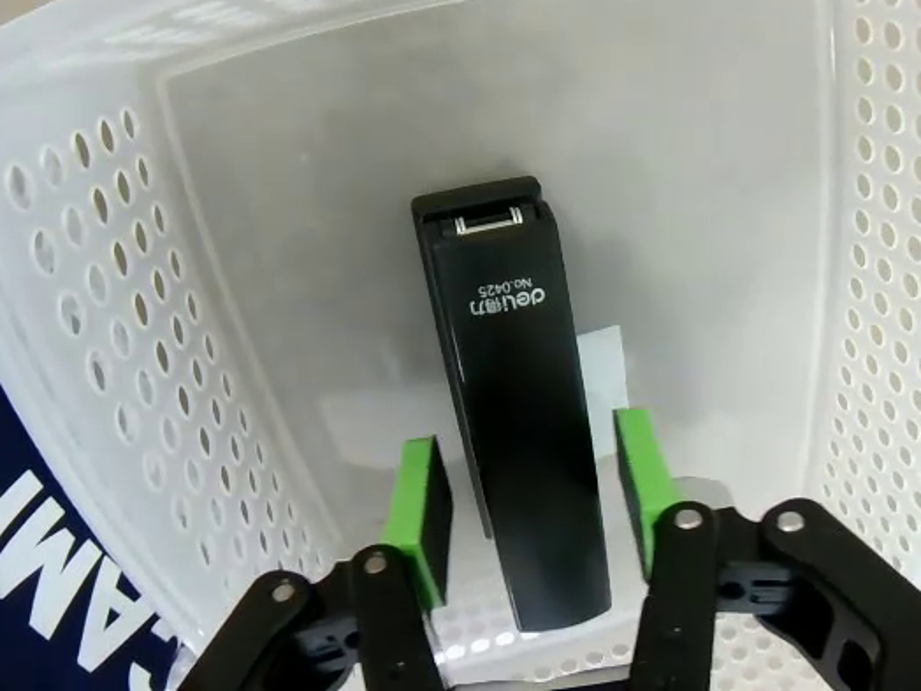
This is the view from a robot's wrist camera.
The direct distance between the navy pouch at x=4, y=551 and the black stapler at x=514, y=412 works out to 154 millimeters.
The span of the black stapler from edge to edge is 31 millimeters.
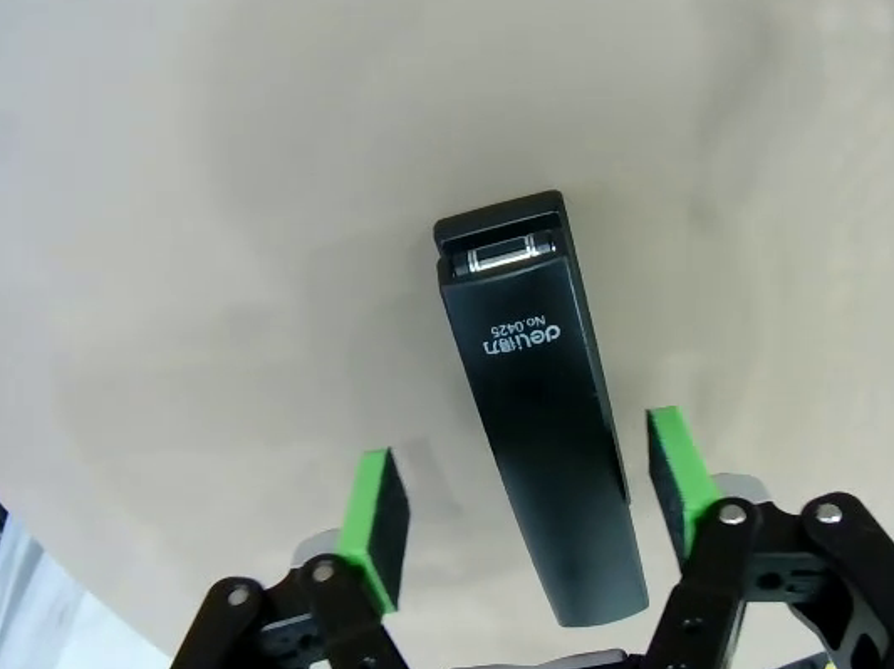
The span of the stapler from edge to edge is 29 millimeters.
